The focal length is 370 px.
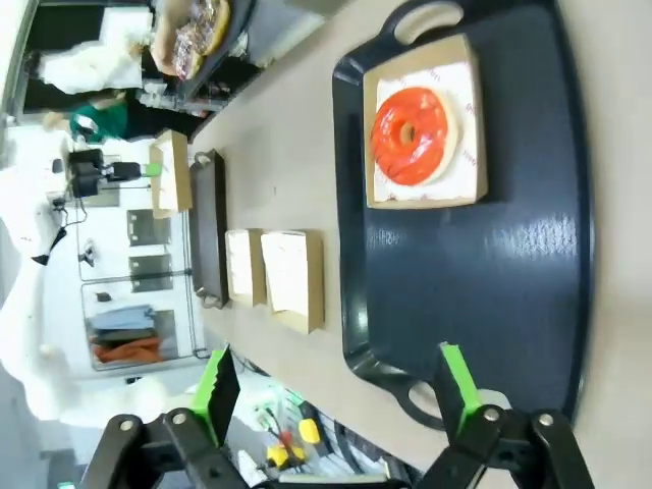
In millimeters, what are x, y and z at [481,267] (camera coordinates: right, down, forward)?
(130, 13, 301)

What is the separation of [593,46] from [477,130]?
122 mm

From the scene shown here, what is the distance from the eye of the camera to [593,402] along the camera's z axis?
21.8 centimetres

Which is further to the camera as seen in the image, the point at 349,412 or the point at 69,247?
the point at 69,247

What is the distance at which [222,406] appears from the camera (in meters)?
0.113

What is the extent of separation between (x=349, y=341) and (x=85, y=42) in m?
4.211

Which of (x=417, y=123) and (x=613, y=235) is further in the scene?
(x=417, y=123)

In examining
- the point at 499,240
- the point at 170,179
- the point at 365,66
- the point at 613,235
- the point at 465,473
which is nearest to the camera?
the point at 465,473

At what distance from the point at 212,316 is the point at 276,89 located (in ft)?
2.111

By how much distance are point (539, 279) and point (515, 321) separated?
0.136 ft

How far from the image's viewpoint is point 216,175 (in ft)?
2.680

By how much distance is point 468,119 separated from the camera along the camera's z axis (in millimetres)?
270

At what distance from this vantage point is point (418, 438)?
37.2 centimetres

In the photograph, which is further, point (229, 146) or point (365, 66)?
point (229, 146)

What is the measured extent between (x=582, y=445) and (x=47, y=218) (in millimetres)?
795

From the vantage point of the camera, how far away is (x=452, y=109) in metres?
0.280

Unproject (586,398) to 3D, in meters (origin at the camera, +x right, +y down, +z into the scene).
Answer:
(0.198, 0.114, 0.223)

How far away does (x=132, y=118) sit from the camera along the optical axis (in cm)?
229.8

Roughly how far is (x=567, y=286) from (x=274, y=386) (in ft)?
2.953

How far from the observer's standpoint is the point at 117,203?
11.676ft

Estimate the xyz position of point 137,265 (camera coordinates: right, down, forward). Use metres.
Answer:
(-2.145, 0.140, 3.712)

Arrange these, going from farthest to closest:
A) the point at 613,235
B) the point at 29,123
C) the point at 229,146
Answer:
the point at 29,123, the point at 229,146, the point at 613,235

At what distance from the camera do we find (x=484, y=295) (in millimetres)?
301
